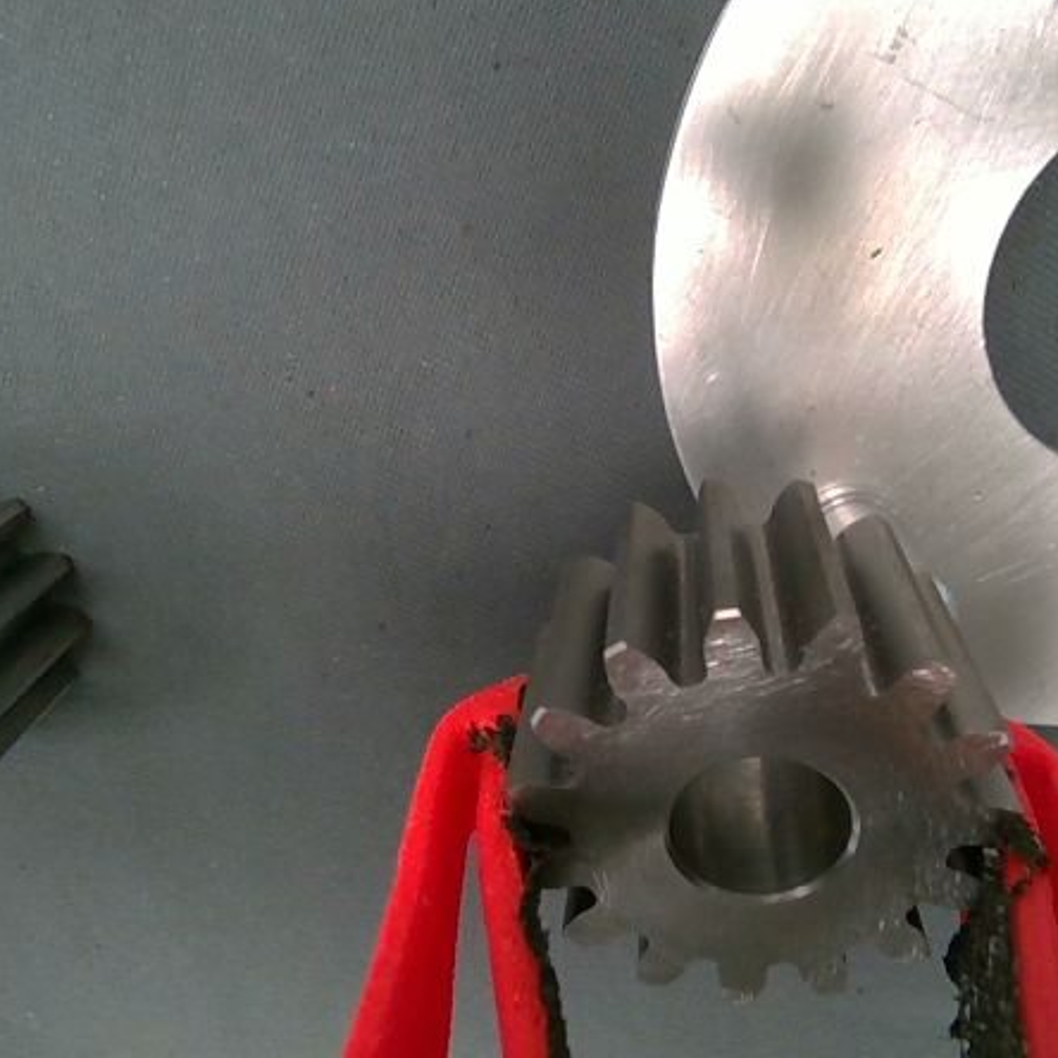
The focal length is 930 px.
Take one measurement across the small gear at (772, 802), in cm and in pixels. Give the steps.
True size ~ 4.6 cm
Opposite edges: (644, 508), (845, 969)
Size in the image = sqrt((845 - 644)**2 + (969 - 508)**2) = 503 px
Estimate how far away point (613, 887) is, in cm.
7.9
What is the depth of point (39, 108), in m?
0.117
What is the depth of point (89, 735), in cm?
15.4
